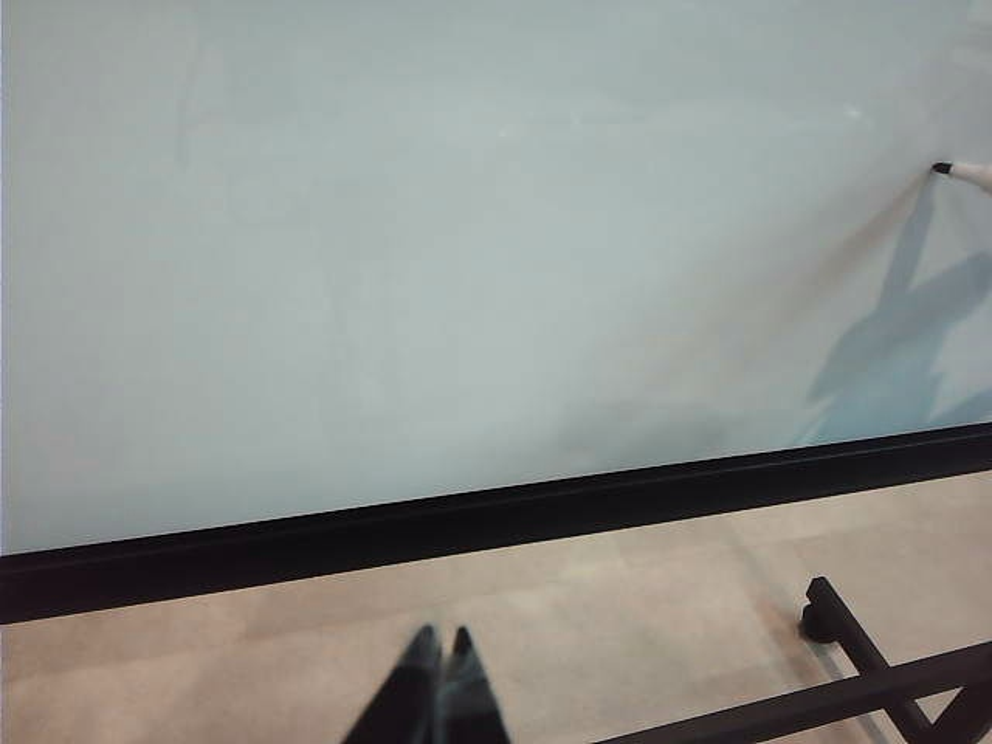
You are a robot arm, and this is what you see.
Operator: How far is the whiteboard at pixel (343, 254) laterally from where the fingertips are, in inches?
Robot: Roughly 2.4 in left.
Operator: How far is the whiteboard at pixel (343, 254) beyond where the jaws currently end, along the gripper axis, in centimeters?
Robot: That'd be 20.7 cm.
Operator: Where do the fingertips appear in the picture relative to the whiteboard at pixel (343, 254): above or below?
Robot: In the picture, the fingertips are below the whiteboard at pixel (343, 254).
